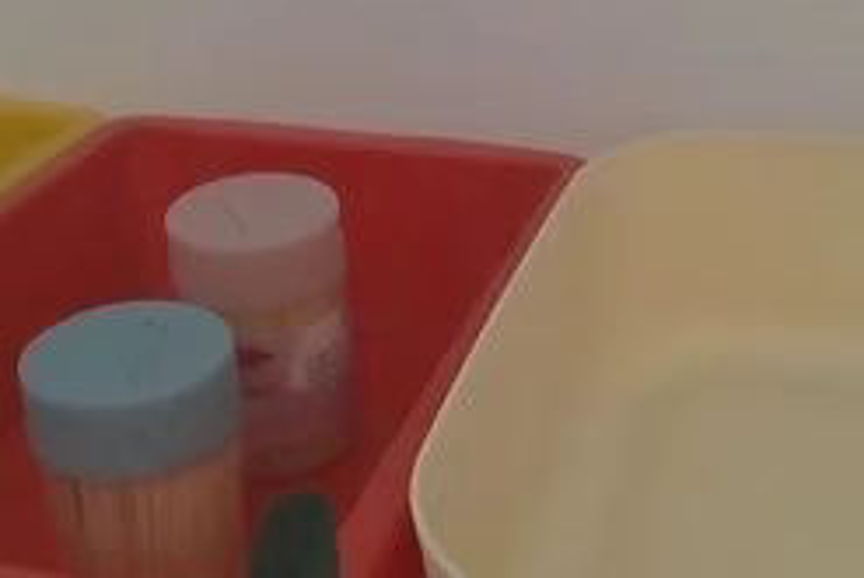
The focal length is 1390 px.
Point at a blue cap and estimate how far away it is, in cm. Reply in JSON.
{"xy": [127, 387], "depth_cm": 31.2}
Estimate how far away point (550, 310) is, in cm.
39.7
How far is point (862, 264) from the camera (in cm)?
47.6
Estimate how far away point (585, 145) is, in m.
0.550
